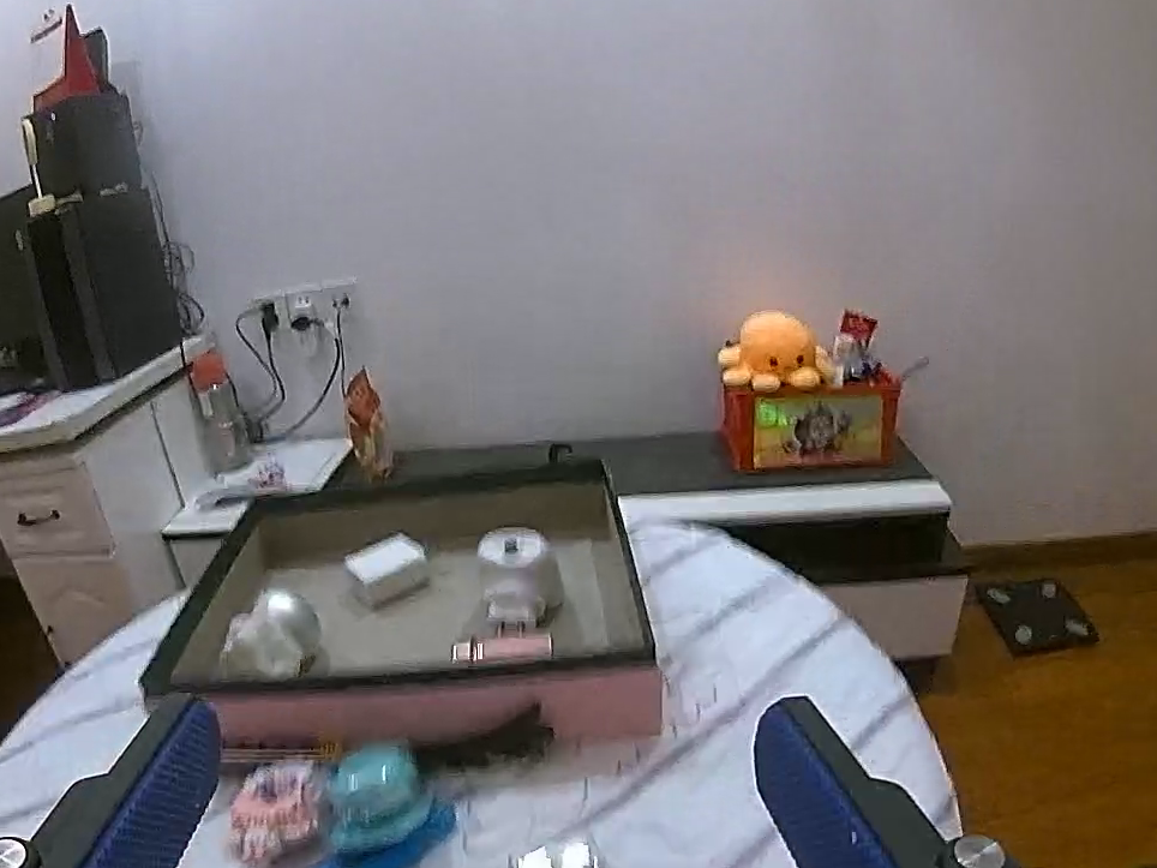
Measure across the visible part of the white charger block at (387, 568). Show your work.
Physical size ≈ 5.5 cm
Edges: (354, 585), (423, 551)
Apparent size = √((423 - 354)² + (585 - 551)²) = 77 px
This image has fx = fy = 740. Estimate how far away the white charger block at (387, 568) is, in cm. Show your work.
Distance = focal length × physical size / apparent size = 740 × 5.5 / 77 = 52.9 cm
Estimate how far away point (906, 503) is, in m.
1.130
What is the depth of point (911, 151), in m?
1.181
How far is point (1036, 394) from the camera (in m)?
1.339
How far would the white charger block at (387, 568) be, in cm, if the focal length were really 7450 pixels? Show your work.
Distance = focal length × physical size / apparent size = 7450 × 5.5 / 77 = 532.1 cm
